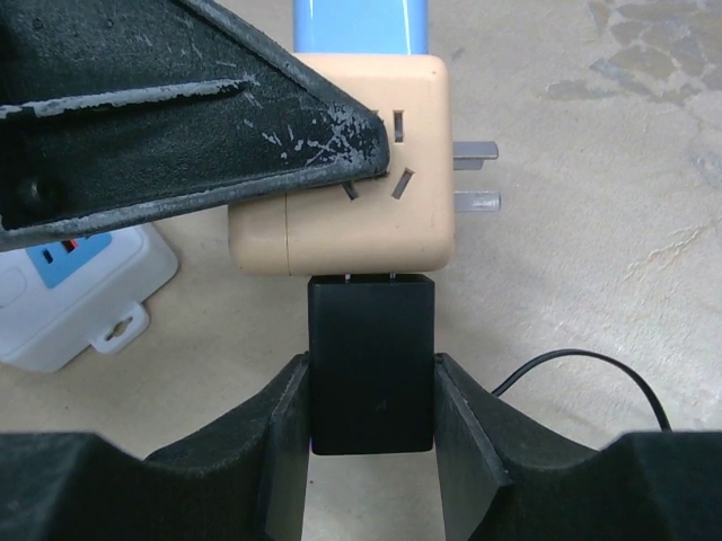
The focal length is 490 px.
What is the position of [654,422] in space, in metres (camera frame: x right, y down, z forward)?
(0.113, 0.058, 0.181)

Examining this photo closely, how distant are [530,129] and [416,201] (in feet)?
0.47

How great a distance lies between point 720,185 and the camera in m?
0.21

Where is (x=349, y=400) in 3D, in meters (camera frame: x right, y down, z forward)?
(-0.003, 0.034, 0.129)

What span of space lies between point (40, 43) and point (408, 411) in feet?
0.38

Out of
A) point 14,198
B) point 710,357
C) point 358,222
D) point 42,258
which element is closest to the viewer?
point 14,198

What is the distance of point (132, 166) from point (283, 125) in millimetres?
32

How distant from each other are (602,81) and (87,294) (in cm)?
25.9

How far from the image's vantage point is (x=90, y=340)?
0.23 metres

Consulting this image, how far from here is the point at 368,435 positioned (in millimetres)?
130

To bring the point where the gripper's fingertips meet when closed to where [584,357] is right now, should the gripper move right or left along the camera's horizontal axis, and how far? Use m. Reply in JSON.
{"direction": "right", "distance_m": 0.084}

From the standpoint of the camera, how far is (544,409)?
183mm

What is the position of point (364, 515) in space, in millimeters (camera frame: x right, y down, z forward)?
(2, 91, 180)

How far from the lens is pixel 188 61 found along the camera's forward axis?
10.1cm

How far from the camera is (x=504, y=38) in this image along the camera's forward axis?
0.26 m

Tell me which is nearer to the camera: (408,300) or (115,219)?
(115,219)

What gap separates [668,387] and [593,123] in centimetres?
12.6

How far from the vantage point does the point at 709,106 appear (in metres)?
0.22

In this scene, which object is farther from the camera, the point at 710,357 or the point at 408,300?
the point at 710,357

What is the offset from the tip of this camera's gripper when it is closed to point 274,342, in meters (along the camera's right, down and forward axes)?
(-0.042, 0.003, 0.067)

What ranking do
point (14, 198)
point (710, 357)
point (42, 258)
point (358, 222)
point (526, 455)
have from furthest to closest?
1. point (42, 258)
2. point (710, 357)
3. point (358, 222)
4. point (14, 198)
5. point (526, 455)

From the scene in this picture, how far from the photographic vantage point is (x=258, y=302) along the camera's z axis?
8.82 inches

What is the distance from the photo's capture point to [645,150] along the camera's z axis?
0.22 m

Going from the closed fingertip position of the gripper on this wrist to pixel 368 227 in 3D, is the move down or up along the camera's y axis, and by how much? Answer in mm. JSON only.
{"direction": "up", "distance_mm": 39}

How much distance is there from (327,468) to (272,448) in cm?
11.7

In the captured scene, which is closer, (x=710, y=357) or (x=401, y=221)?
(x=401, y=221)

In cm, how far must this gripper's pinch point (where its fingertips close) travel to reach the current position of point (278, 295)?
8.8
